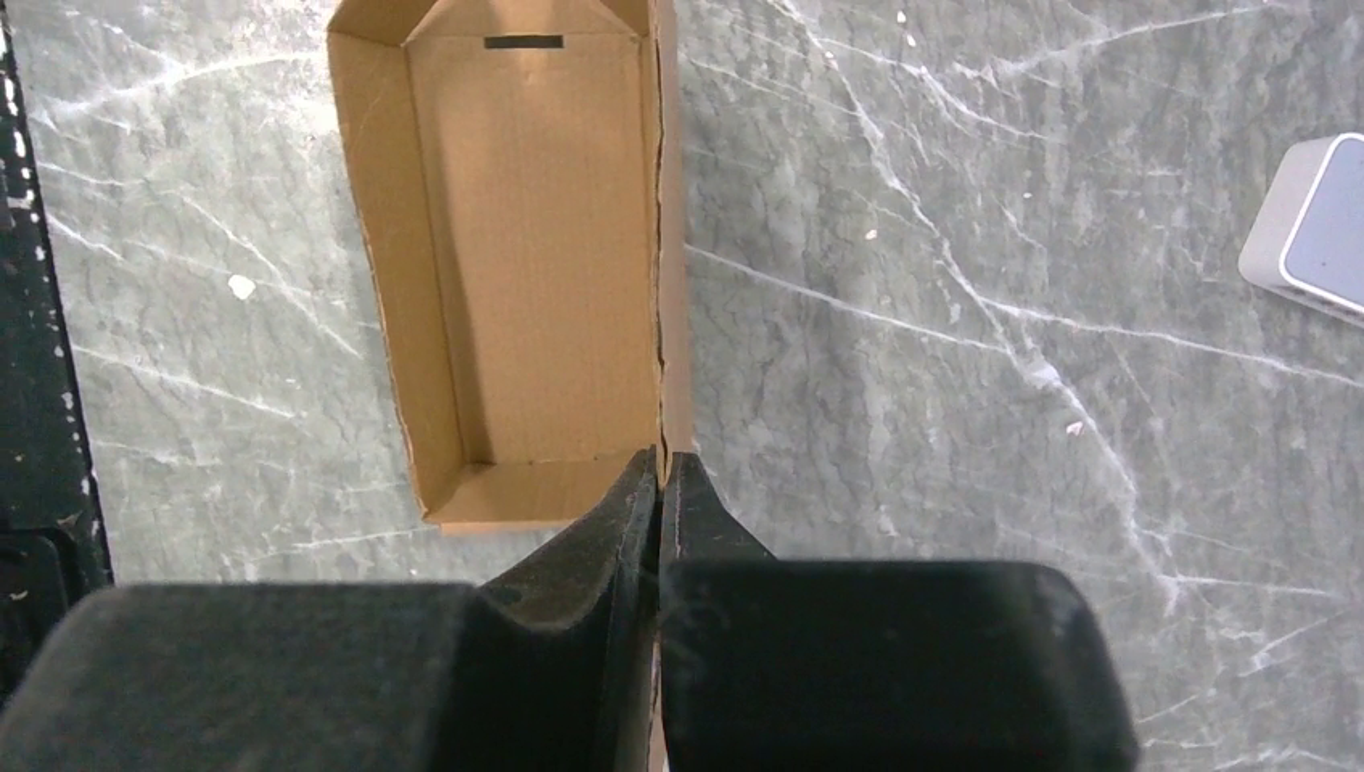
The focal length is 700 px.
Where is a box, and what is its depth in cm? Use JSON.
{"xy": [1305, 245], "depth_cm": 31.1}
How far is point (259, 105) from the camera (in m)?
0.284
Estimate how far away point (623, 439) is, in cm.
31.4
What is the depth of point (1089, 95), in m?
0.314
